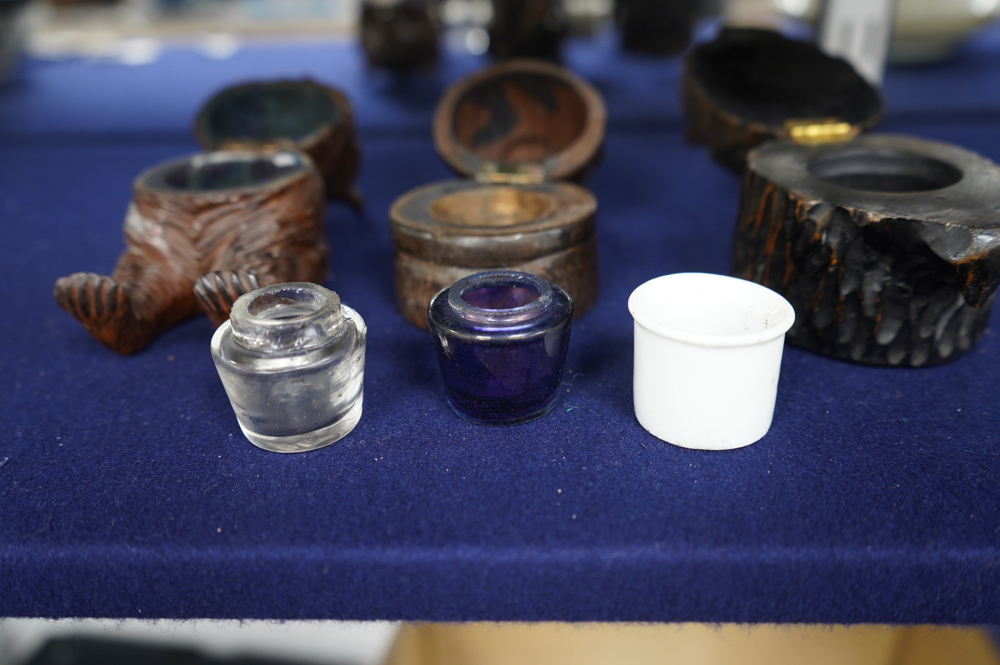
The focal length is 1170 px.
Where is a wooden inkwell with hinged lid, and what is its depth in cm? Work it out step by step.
Pixel: (505, 186)
Edges: (425, 326), (569, 72)
Size in the image = sqrt((569 - 425)^2 + (326 - 72)^2) = 292 px
Real size: about 8.5 cm
Depth = focal length * real size / size in the image = 1170 * 8.5 / 292 = 34.1 cm
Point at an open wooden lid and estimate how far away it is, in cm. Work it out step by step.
Pixel: (771, 92)
Edges: (681, 88), (879, 96)
Size in the image = sqrt((879 - 681)^2 + (96 - 88)^2) = 198 px
Real size: about 6.4 cm
Depth = focal length * real size / size in the image = 1170 * 6.4 / 198 = 37.8 cm
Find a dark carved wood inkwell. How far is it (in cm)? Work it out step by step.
Pixel: (204, 243)
Edges: (74, 315), (318, 177)
Size in the image = sqrt((318 - 74)^2 + (315 - 177)^2) = 280 px
Real size: about 7.6 cm
Depth = focal length * real size / size in the image = 1170 * 7.6 / 280 = 31.8 cm
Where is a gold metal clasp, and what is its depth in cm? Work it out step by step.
Pixel: (511, 174)
Edges: (476, 173), (544, 174)
Size in the image = sqrt((544 - 476)^2 + (174 - 173)^2) = 68 px
Real size: about 2.0 cm
Depth = focal length * real size / size in the image = 1170 * 2.0 / 68 = 34.4 cm
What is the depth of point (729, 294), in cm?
27.7
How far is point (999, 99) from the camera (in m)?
0.451
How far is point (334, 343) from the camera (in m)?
0.264
